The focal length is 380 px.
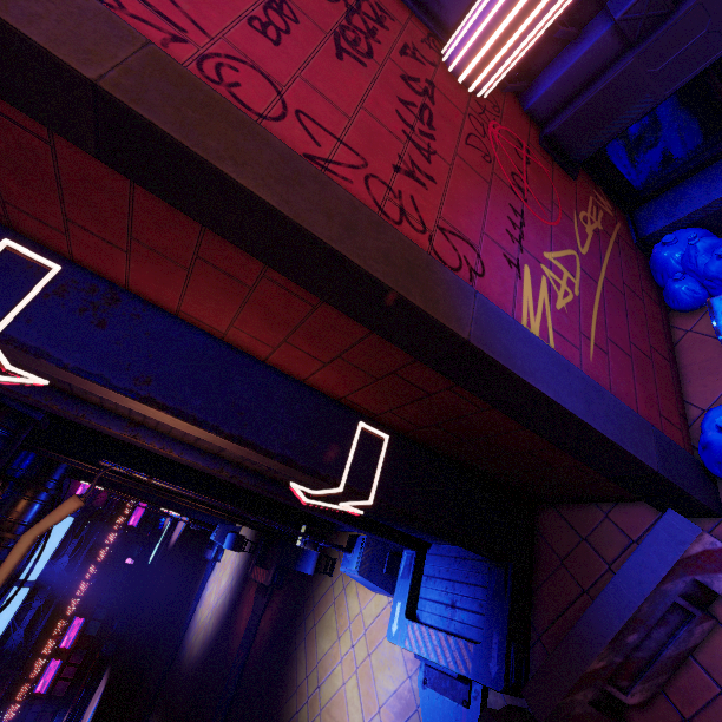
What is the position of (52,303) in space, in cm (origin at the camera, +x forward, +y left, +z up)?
(341, 275, 51)

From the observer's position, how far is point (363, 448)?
458cm

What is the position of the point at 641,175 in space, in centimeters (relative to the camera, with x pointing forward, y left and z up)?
(575, -430, 285)

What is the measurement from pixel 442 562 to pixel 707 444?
14.3 feet

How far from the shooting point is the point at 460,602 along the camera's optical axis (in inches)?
231

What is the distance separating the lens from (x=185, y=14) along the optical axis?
98.3 inches

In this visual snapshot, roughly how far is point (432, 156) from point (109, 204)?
272 centimetres

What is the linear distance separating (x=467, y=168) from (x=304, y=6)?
6.44ft

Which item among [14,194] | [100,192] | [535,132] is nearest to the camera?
[100,192]

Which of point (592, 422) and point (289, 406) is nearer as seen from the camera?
point (592, 422)

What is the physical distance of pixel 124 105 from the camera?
189 centimetres

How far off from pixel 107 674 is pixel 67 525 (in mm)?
11420

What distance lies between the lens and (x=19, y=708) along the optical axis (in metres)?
34.8

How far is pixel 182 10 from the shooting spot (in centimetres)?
249

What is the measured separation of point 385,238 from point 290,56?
1703 mm

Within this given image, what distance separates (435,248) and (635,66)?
3623mm

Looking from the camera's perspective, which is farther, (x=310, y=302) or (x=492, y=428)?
(x=492, y=428)

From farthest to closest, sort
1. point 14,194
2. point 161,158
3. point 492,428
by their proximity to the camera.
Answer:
point 492,428 > point 14,194 > point 161,158

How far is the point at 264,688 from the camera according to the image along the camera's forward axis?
9.69 metres

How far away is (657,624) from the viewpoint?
3590 millimetres

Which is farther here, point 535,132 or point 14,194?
point 535,132

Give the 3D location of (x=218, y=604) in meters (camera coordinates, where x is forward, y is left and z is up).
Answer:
(15.61, 5.87, -10.08)

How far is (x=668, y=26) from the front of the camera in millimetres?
3914
